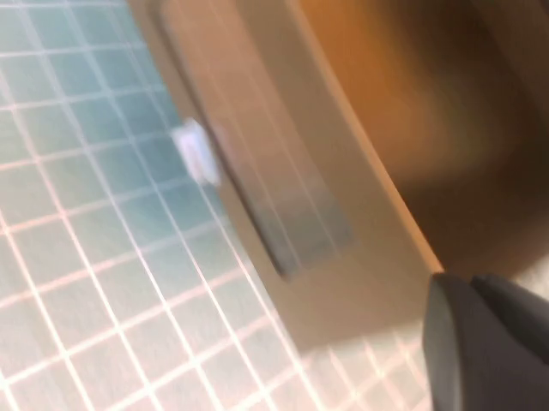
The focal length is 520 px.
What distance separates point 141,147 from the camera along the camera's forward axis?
448 millimetres

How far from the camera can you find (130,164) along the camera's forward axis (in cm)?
43.6

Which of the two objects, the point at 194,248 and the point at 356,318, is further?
the point at 194,248

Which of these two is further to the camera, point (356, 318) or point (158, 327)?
point (158, 327)

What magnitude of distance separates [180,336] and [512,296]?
1.065 feet

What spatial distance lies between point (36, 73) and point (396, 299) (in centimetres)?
36.0

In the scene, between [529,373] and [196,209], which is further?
[196,209]

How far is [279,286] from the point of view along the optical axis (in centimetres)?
28.5

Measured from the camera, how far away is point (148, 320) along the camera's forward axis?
0.39 meters

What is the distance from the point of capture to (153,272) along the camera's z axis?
15.90 inches

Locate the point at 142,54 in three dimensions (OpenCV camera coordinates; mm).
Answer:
(-119, -150, 495)

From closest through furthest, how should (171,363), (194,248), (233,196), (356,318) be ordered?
(356,318), (233,196), (171,363), (194,248)

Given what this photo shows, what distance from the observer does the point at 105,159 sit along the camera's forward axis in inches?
16.75

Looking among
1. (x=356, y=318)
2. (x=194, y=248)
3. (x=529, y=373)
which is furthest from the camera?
(x=194, y=248)

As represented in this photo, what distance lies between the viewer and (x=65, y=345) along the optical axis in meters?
0.35

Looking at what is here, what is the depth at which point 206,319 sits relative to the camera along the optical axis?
41.0 centimetres

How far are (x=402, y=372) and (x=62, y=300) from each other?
312mm

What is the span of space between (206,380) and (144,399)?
0.05 meters

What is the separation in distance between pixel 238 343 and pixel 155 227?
11.6 centimetres

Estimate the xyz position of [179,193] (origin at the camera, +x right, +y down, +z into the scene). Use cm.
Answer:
(-7.6, -1.5, 44.8)

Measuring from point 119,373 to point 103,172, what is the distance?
159 mm

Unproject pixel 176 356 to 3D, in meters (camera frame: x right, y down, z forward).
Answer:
(-0.067, 0.108, 0.384)

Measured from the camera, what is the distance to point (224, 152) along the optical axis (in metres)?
0.29
